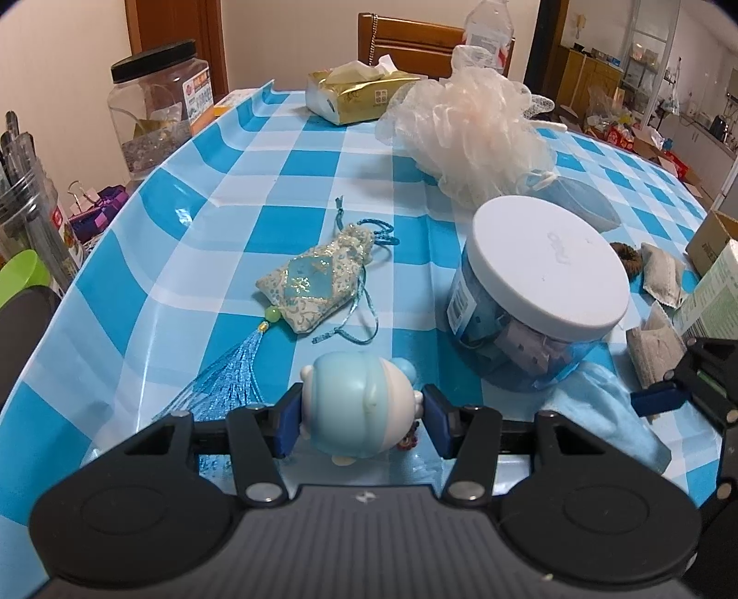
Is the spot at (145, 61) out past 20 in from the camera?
no

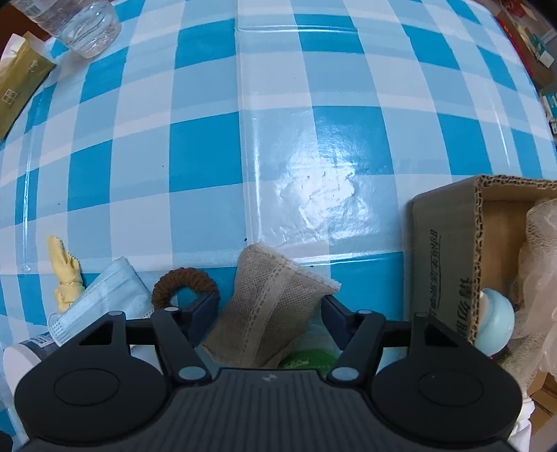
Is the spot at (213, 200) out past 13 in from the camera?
no

